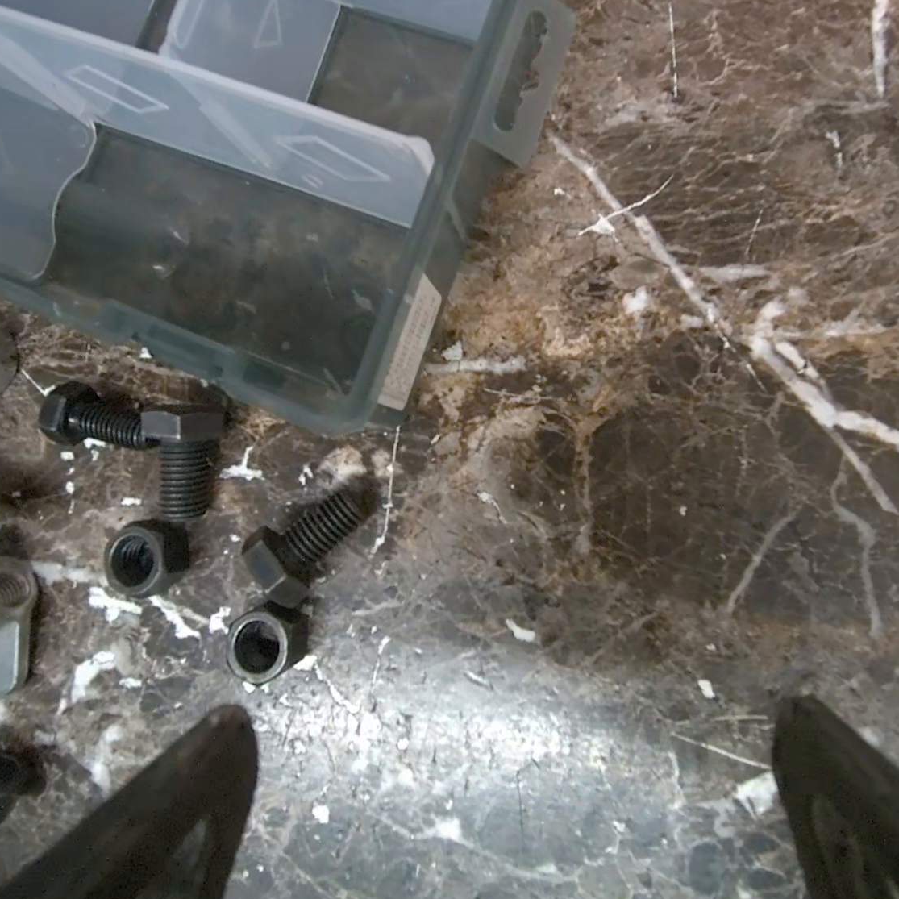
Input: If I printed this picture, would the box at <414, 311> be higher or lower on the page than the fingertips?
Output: Higher
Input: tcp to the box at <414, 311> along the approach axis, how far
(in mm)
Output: 77mm
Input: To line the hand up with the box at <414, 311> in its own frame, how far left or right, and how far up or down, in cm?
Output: Left: 2.5cm and up: 4.7cm
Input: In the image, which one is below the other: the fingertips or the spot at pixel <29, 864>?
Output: The spot at pixel <29, 864>
